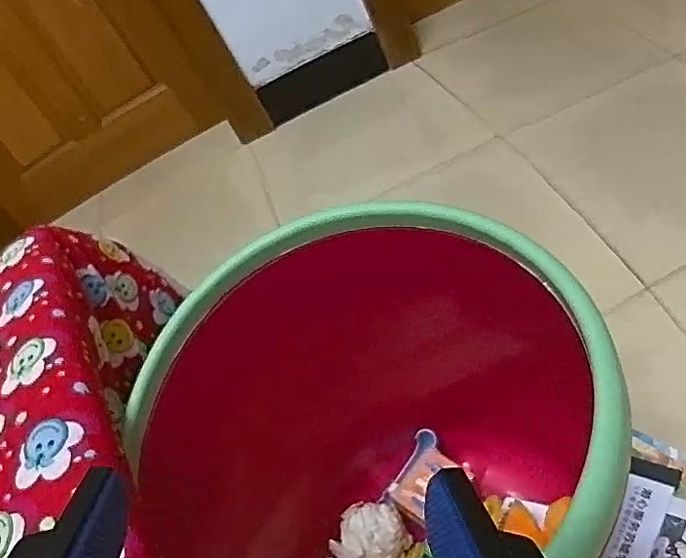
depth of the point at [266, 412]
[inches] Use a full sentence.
In camera coordinates, the point at [266, 412] has a depth of 14.6 in.
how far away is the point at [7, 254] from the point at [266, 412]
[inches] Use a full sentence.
The distance separating the point at [266, 412] and the point at [7, 254] is roughly 9.3 in.
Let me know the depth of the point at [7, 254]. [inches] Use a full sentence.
The camera depth at the point at [7, 254] is 16.1 in.
